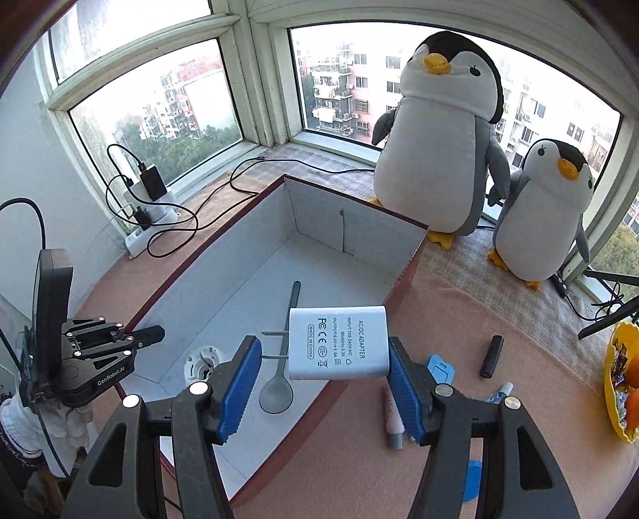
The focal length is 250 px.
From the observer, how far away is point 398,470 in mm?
181

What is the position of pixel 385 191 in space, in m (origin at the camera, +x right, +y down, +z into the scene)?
(0.097, -0.127, 0.344)

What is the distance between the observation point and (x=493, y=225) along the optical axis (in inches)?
13.79

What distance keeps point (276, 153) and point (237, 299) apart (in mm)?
399

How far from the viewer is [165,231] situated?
41.0 centimetres

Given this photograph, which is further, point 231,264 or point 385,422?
point 231,264

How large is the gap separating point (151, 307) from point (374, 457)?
10.63 inches

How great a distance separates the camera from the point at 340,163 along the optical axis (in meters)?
0.484

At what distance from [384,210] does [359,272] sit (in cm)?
10.4

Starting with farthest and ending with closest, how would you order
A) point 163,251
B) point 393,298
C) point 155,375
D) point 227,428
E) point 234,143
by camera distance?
point 234,143
point 163,251
point 155,375
point 393,298
point 227,428

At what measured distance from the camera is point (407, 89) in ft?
0.757

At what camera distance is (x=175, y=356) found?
261 millimetres

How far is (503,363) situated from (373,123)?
48.4cm

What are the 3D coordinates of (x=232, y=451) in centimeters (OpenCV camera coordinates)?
(-9.5, 18.7, 20.4)

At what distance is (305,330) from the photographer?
0.106 metres

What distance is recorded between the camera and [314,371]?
98 millimetres

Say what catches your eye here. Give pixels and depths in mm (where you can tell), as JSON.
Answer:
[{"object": "white tube", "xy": [394, 415]}, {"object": "spoon", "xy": [280, 371], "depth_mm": 254}, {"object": "blue lid", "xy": [473, 479]}, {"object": "yellow fruit bowl", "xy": [617, 383]}, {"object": "black cylinder", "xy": [491, 355], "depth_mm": 223}, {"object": "blue stand", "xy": [441, 368], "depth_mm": 230}]

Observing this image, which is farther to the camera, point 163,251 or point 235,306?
point 163,251
